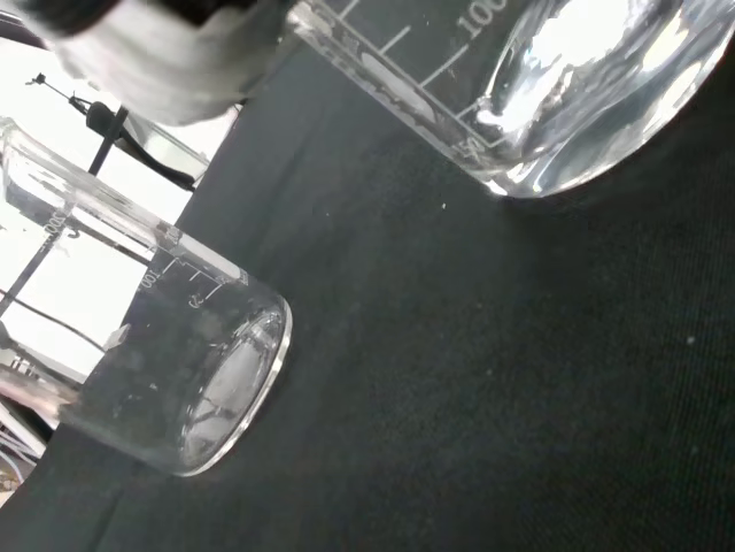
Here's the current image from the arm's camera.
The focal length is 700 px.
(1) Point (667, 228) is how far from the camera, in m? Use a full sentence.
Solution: The photo places point (667, 228) at a depth of 0.110 m.
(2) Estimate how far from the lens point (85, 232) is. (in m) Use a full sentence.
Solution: Point (85, 232) sits 0.186 m from the camera.
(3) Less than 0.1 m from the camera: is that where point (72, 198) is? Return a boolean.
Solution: False
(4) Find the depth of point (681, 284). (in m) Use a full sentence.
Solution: Point (681, 284) appears at a camera distance of 0.102 m.
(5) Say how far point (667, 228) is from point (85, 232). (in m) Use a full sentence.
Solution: The estimated distance from point (85, 232) to point (667, 228) is 0.143 m.
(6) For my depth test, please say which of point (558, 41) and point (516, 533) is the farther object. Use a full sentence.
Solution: Checking point (558, 41) against point (516, 533), the farther from the camera turns out to be point (558, 41).
